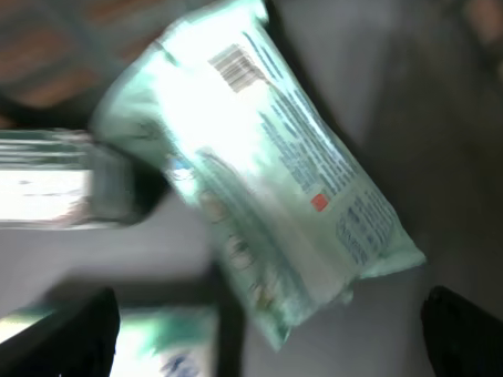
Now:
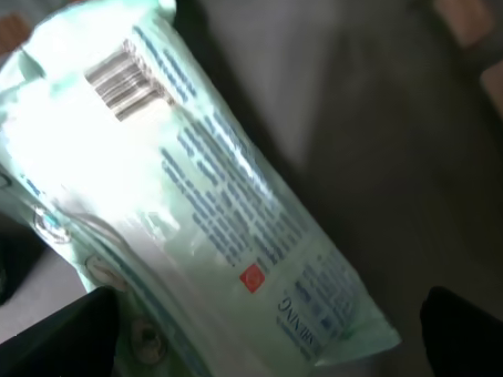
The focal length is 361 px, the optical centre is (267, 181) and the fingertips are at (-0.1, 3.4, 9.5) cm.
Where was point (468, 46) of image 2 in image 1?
[489, 43]
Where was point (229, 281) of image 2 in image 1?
[303, 204]
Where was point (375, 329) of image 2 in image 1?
[406, 252]
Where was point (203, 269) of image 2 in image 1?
[287, 194]
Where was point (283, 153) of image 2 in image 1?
[343, 126]
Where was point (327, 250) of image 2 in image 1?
[372, 188]
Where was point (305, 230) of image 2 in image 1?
[356, 172]
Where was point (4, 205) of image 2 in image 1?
[146, 153]
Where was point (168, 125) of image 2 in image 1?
[265, 98]
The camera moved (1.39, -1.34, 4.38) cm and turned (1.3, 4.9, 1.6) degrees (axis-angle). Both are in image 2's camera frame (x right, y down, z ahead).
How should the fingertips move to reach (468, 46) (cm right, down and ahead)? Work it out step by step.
Same point in image 1: (489, 43)
Lens distortion: small
Without the rotation = (489, 43) rotated by (-1.3, -4.9, -1.6) degrees = (443, 53)
Shift in x = 443 − 468 = -25 px
Pixels from centre = 443 − 267 = 176 px
Depth = (focal length × move right − pixels from centre × move ahead) / shift = (361 × 1.39 − 176 × 4.38) / (-25) = (501.79 − 770.88) / (-25) = -269.09 / (-25) = 10.8 cm
Right of the camera = (x − centre x) × depth / focal length = (468 − 267) × 10.8 / 361 = 6.0 cm
Down from the camera = (y − centre y) × depth / focal length = (46 − 181) × 10.8 / 361 = -4.0 cm
From the fingertips = (right, down, depth) − fingertips = (6.0, -4.0, 10.8) − (-0.1, 3.4, 9.5) = (6.1, -7.4, 1.3) cm
Between the fingers? no
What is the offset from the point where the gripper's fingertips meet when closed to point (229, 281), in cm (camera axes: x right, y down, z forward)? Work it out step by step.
Same point in image 1: (303, 204)
Lens distortion: small
Without the rotation = (303, 204) rotated by (-1.3, -4.9, -1.6) degrees = (273, 212)
Shift in y = 212 − 281 = -69 px
Pixels from centre = 212 − 181 = 31 px
Depth = (focal length × move down − pixels from centre × move ahead) / shift = (361 × (-1.34) − 31 × 4.38) / (-69) = (-483.74 − 135.78) / (-69) = -619.52 / (-69) = 9.0 cm
Right of the camera = (x − centre x) × depth / focal length = (229 − 267) × 9.0 / 361 = -0.9 cm
Down from the camera = (y − centre y) × depth / focal length = (281 − 181) × 9.0 / 361 = 2.5 cm
From the fingertips = (right, down, depth) − fingertips = (-0.9, 2.5, 9.0) − (-0.1, 3.4, 9.5) = (-0.8, -0.9, -0.5) cm
Between the fingers? maybe
